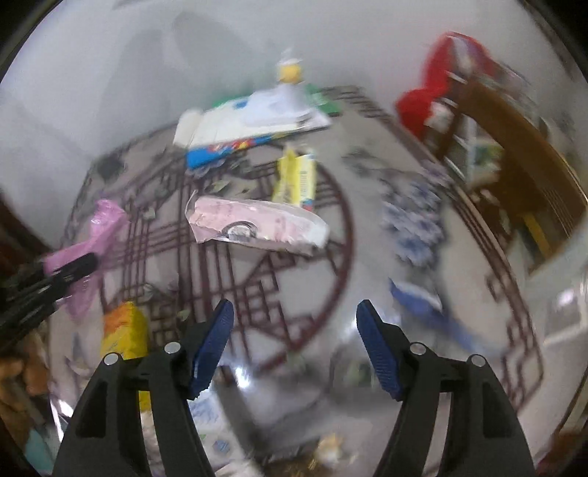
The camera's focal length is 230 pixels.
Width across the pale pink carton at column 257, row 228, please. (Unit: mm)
52 mm
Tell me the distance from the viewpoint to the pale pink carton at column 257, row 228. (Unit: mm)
235 mm
